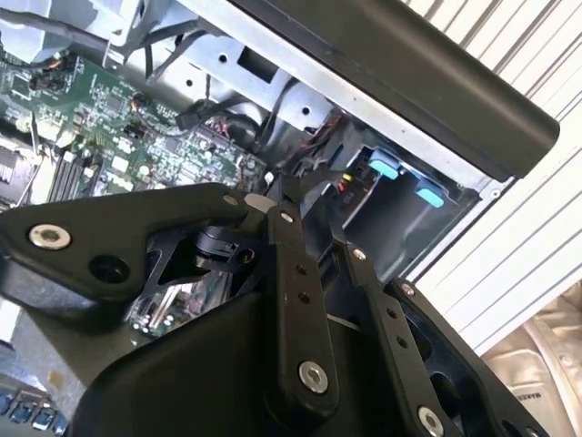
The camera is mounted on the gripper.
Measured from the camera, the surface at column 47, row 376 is 6.1 cm away.
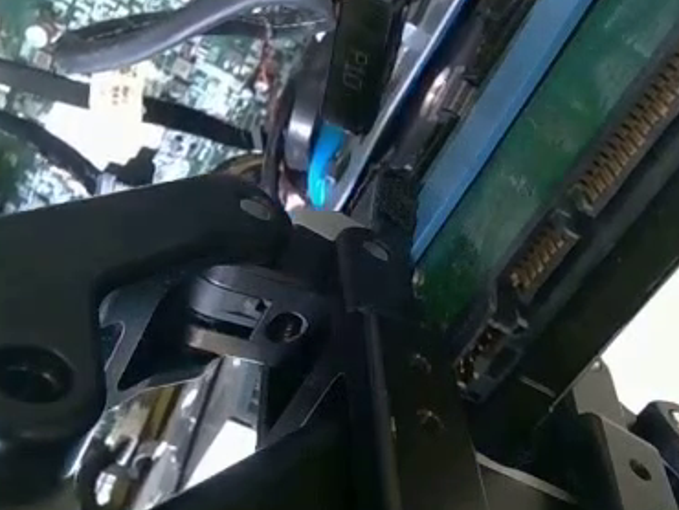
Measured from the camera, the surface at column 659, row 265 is 9.3 cm away.
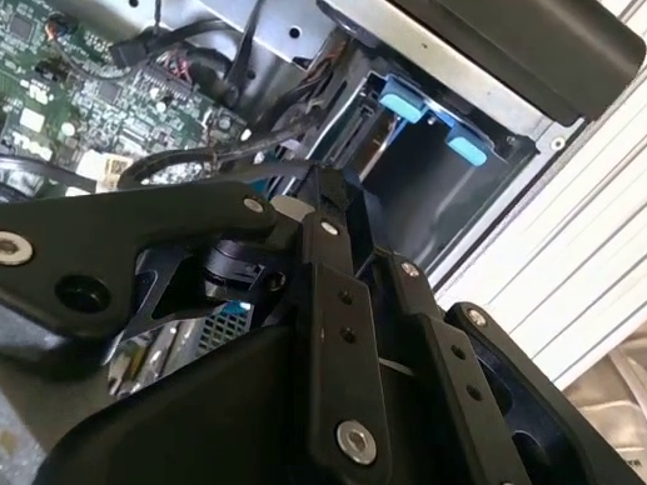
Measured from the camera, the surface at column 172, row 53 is 29.2 cm away.
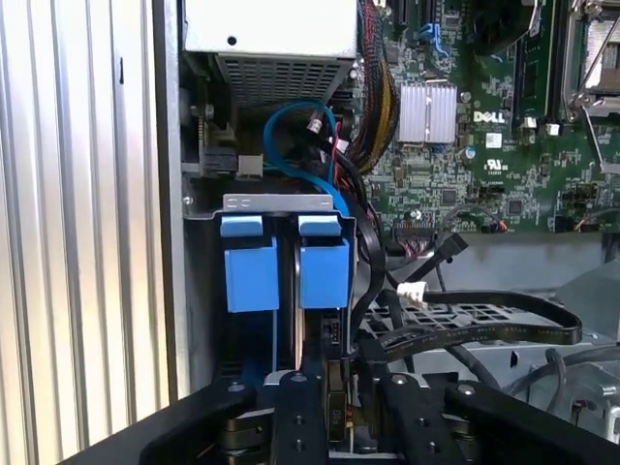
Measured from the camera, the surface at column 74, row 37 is 27.6 cm away.
